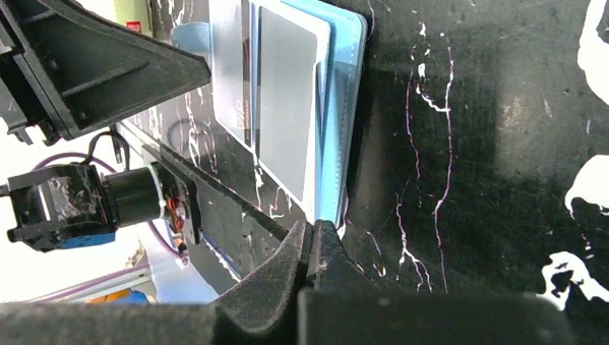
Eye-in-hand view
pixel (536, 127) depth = 12.0cm.
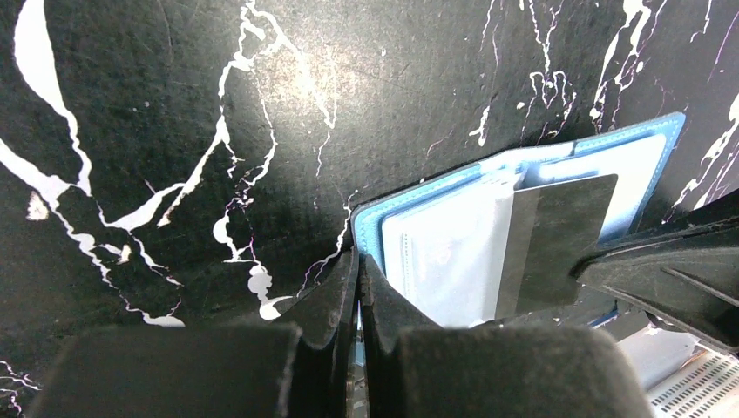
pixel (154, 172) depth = 10.0cm.
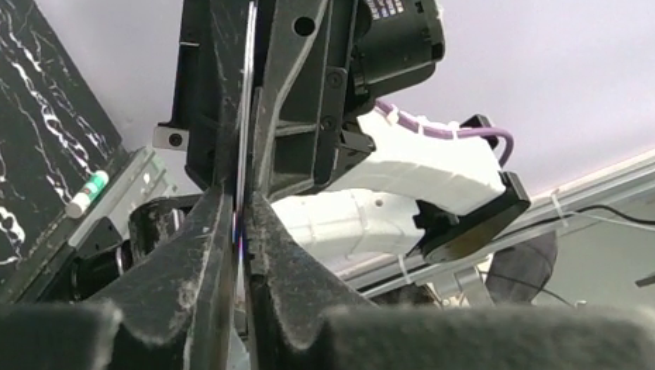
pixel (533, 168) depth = 80.2cm.
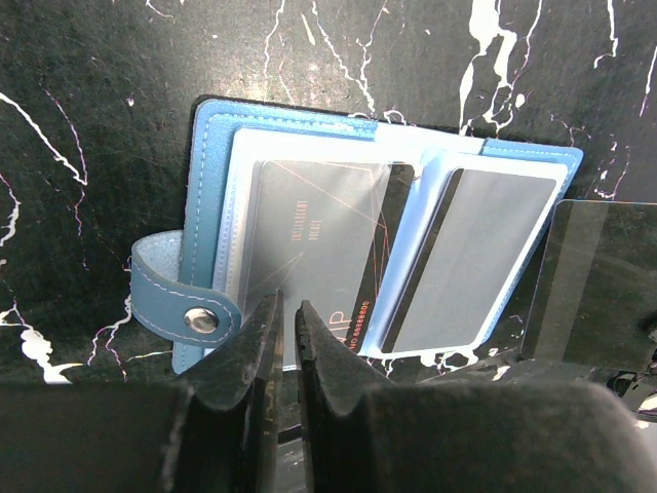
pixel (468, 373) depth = 25.4cm.
